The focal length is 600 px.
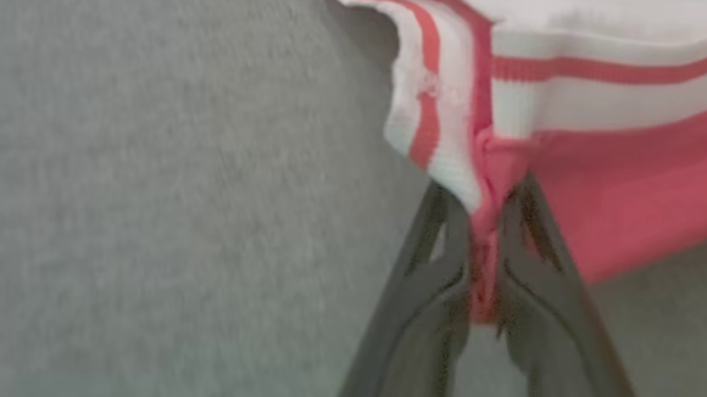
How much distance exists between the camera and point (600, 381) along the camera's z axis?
0.064m

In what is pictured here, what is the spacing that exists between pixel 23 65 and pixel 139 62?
0.029 meters

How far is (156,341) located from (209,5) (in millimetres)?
103

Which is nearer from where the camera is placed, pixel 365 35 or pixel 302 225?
pixel 302 225

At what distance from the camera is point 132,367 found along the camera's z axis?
5.22 inches

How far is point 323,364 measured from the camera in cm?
13.2

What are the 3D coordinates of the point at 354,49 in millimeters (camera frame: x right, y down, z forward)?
(0, -45, 179)

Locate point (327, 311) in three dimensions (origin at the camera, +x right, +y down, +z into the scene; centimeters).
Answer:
(-0.5, 2.5, 13.8)

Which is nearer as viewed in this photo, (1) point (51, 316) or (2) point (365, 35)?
(1) point (51, 316)

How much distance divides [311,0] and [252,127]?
0.053 meters

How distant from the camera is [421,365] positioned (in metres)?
0.069

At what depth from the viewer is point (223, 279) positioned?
142 mm

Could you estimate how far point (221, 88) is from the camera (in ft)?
0.558

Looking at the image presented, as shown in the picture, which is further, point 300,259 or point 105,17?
point 105,17

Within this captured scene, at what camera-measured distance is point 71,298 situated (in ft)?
0.460

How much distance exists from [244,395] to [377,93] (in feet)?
0.276

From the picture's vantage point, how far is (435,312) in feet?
0.247

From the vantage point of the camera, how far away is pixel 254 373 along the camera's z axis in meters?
0.132

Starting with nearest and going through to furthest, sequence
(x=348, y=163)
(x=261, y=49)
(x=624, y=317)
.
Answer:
(x=624, y=317) < (x=348, y=163) < (x=261, y=49)

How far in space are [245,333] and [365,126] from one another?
0.198 feet

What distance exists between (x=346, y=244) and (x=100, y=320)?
5.2cm

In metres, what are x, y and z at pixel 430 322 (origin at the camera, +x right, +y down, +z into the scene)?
(0.010, 0.015, 0.074)

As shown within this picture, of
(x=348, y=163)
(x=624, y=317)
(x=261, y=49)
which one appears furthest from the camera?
(x=261, y=49)
